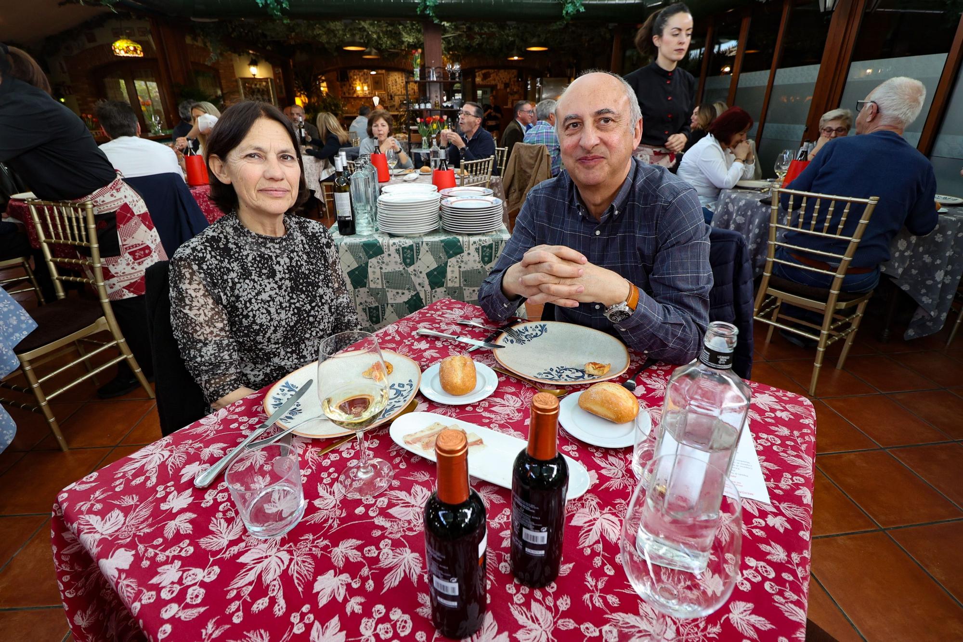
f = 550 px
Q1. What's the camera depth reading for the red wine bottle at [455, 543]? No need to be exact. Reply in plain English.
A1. The red wine bottle at [455, 543] sits 49 cm from the camera.

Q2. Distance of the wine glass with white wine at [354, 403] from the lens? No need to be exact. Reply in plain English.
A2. In this image, the depth of the wine glass with white wine at [354, 403] is roughly 74 cm.

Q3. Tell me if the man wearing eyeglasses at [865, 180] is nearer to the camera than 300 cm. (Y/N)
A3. Y

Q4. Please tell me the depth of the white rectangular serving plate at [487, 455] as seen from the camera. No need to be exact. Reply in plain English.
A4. The estimated depth of the white rectangular serving plate at [487, 455] from the camera is 75 cm.

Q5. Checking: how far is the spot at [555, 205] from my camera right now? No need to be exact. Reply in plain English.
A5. The camera's distance to the spot at [555, 205] comes out to 136 cm.

